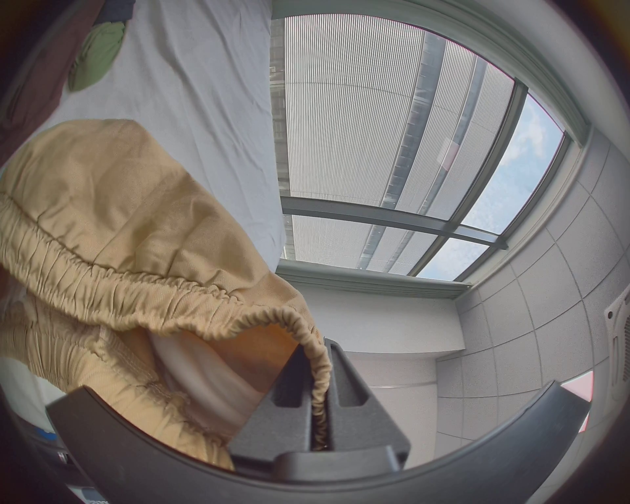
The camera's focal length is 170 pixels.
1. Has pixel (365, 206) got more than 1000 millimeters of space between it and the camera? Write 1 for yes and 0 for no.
1
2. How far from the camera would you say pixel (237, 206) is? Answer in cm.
Around 67.7 centimeters.
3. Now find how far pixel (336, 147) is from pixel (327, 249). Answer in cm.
Around 99.0 centimeters.
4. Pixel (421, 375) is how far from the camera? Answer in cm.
Around 203.5 centimeters.
